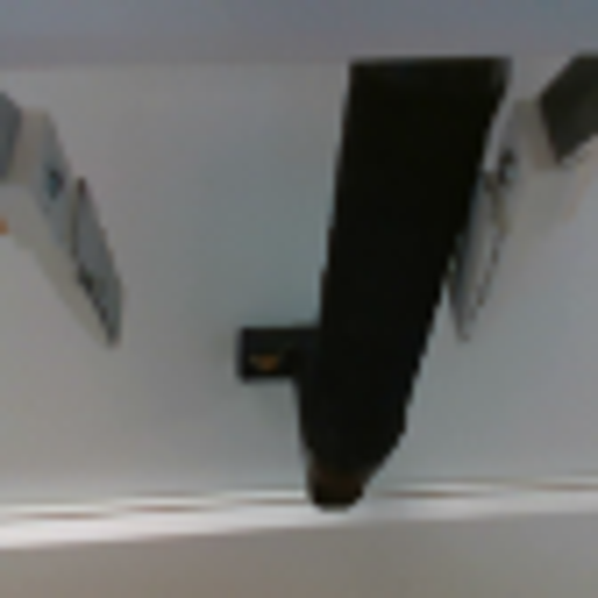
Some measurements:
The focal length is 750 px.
Q1. how far is the spot at (3, 259) from the spot at (288, 96) in real life
Give it in cm.
A1. 14.1 centimeters

Q2. Which object, the spot at (487, 509) or the spot at (3, 259), has more distance to the camera?
A2. The spot at (487, 509)

Q3. For this photo, is the spot at (288, 96) or the spot at (24, 409) closer to the camera?
A3. The spot at (288, 96)

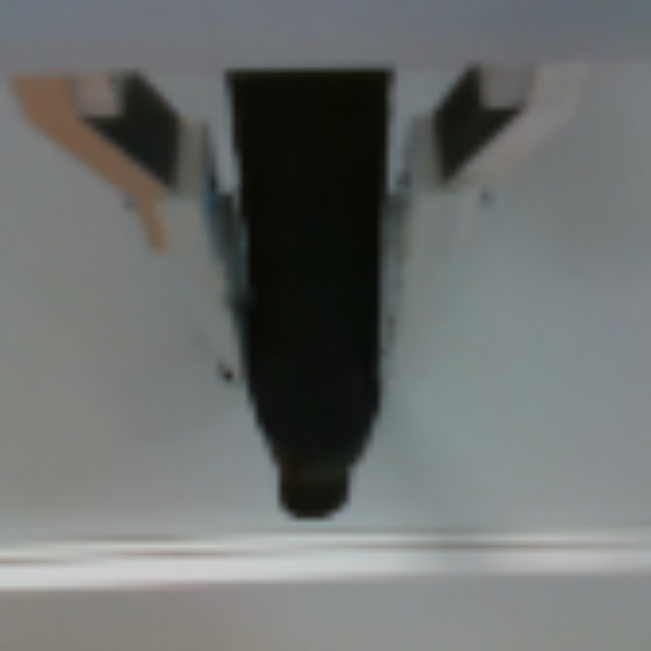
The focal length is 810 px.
Q4. how far is the spot at (205, 399) from the spot at (569, 228) in real life
Give it in cm.
A4. 16.6 centimeters

